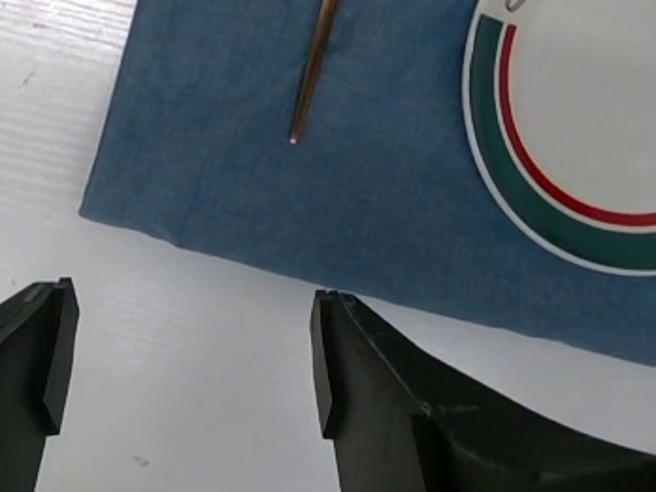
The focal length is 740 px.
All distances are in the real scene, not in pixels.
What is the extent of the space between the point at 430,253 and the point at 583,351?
0.351ft

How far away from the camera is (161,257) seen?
369 mm

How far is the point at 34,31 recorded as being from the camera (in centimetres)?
32.6

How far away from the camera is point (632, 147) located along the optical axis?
0.387 meters

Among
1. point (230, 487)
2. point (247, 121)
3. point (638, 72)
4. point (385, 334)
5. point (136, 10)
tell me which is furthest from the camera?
point (230, 487)

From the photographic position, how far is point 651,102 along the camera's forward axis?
0.383 m

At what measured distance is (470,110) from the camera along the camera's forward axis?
1.152ft

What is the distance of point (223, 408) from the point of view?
1.310ft

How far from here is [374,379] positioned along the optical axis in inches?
4.02

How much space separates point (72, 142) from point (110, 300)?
84 millimetres

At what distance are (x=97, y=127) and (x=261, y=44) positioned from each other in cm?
8.8

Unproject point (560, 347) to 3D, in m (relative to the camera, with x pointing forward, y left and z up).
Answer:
(0.422, -0.123, -0.054)

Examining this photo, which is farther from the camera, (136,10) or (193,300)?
(193,300)

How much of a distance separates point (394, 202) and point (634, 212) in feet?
0.397

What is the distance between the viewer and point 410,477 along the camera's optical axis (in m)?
0.083

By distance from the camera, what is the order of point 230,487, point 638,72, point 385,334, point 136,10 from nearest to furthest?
point 385,334 < point 136,10 < point 638,72 < point 230,487

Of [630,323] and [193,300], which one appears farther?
[630,323]

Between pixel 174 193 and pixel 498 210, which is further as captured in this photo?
pixel 498 210

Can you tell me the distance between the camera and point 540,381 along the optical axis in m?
0.426

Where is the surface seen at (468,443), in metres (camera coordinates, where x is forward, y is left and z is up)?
(0.076, -0.013, -0.019)

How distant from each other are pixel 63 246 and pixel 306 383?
148 mm

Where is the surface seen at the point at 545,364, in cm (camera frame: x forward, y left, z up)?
(42.3, -11.6, -6.4)

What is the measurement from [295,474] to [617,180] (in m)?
0.229
